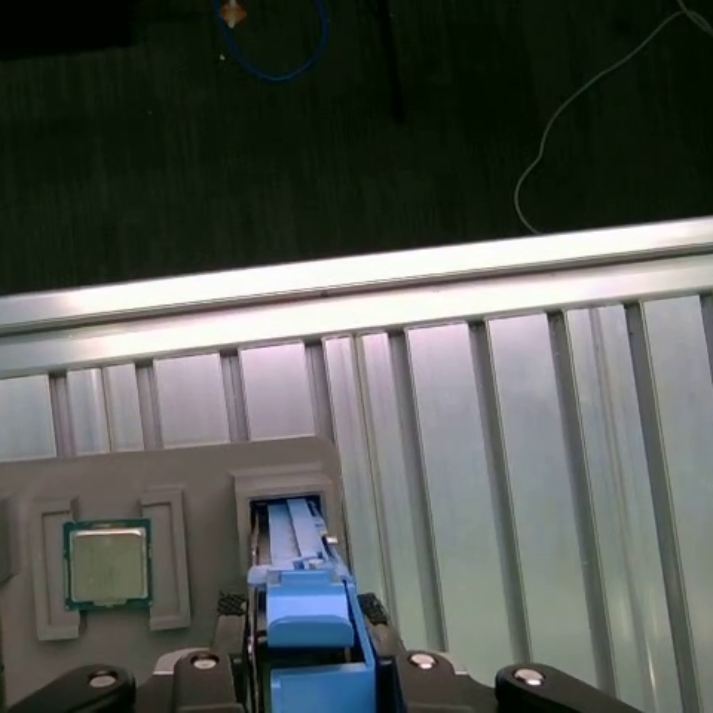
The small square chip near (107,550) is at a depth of 24.8 centimetres.
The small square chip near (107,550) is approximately 3.5 centimetres in width.
